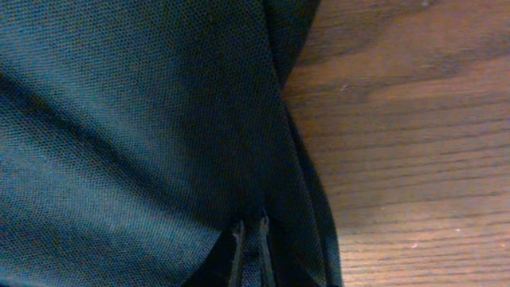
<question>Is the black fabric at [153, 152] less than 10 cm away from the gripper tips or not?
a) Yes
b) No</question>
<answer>a</answer>
